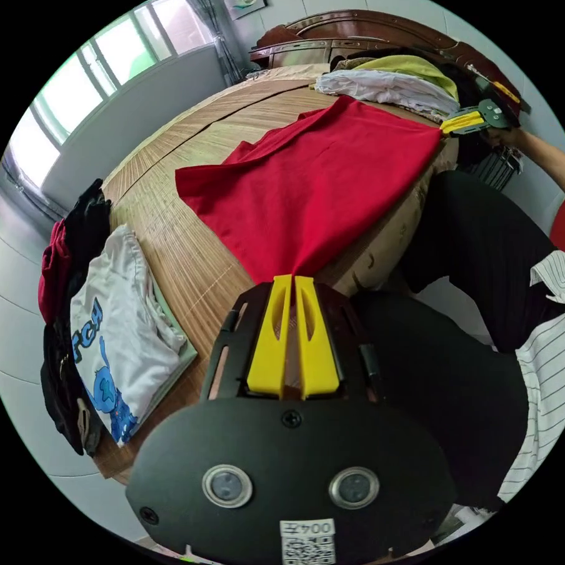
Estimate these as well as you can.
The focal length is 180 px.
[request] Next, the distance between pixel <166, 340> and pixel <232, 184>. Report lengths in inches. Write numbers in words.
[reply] Eleven inches.
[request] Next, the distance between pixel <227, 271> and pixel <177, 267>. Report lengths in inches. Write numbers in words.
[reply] Four inches.
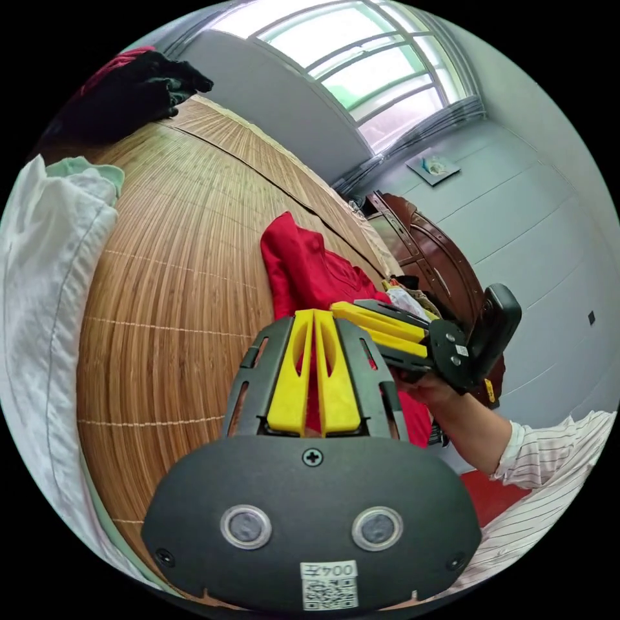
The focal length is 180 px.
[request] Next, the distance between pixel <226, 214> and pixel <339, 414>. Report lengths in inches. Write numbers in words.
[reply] Eleven inches.
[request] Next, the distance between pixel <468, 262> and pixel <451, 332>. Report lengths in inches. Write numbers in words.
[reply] Sixty-six inches.
